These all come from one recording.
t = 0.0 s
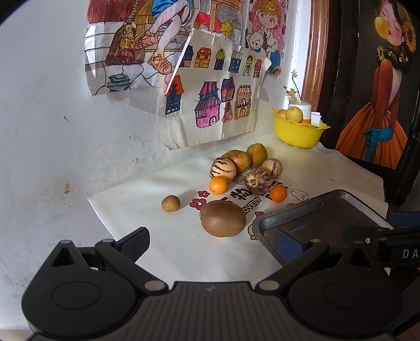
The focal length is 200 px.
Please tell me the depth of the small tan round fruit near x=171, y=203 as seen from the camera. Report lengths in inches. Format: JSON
{"result_in": 12}
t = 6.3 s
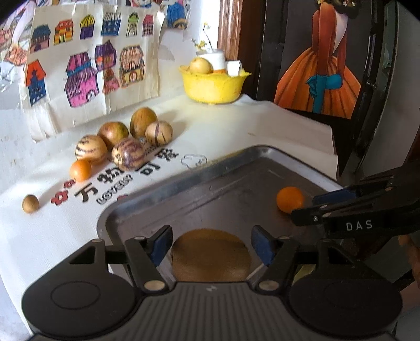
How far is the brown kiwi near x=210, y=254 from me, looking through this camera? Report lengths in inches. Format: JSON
{"result_in": 5}
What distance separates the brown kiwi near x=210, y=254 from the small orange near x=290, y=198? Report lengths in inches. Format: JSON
{"result_in": 5}
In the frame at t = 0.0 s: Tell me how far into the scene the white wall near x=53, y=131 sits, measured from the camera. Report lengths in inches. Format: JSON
{"result_in": 9}
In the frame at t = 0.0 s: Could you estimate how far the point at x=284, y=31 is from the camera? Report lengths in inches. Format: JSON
{"result_in": 20}
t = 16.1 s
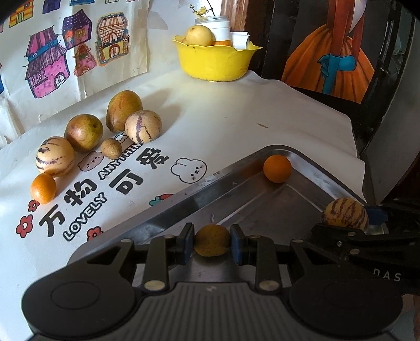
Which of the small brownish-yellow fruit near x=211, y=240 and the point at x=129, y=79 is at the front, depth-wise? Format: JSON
{"result": "small brownish-yellow fruit near x=211, y=240"}
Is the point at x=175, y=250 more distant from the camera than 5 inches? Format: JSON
{"result": false}
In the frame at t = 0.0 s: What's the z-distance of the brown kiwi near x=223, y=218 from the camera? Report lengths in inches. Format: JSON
{"result_in": 10}
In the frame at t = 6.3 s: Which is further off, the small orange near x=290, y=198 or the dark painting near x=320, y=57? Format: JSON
{"result": "dark painting"}
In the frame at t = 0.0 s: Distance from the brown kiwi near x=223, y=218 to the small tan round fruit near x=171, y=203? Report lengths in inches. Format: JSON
{"result_in": 4}
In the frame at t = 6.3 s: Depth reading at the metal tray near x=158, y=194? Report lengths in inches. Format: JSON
{"result_in": 9}
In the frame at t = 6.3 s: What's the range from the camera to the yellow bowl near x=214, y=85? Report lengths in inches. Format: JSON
{"result_in": 18}
